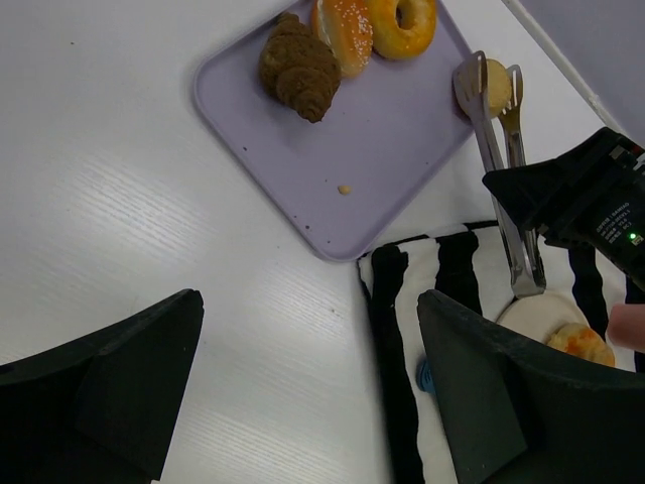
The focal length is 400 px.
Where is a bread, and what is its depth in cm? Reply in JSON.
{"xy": [574, 338], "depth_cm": 47.4}
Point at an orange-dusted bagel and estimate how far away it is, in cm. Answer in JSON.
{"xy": [341, 24], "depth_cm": 34.1}
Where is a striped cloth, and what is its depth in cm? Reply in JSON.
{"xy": [462, 262], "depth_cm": 42.4}
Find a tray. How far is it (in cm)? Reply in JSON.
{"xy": [393, 126], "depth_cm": 40.7}
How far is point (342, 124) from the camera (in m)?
0.381
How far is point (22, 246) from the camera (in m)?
0.272
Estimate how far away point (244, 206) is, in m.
0.339
